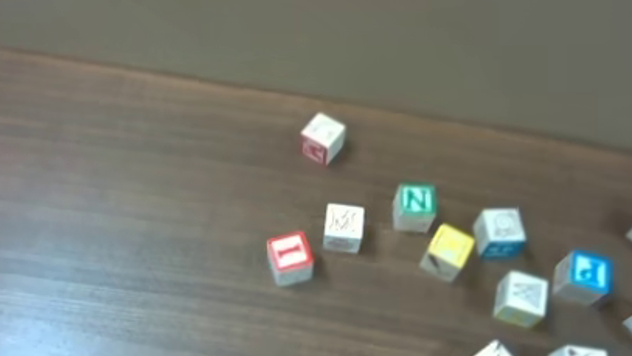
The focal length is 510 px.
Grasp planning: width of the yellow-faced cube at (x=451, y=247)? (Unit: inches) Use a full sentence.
Edge to edge, the yellow-faced cube at (x=451, y=247) spans 1.2 inches.
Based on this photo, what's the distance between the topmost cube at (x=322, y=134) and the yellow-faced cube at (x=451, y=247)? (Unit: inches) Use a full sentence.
The distance from the topmost cube at (x=322, y=134) to the yellow-faced cube at (x=451, y=247) is 6.0 inches.
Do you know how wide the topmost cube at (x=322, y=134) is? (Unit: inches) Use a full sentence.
For the topmost cube at (x=322, y=134), the width is 1.5 inches.
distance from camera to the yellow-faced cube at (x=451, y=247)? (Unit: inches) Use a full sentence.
Measured from the camera, the yellow-faced cube at (x=451, y=247) is 15.9 inches away.
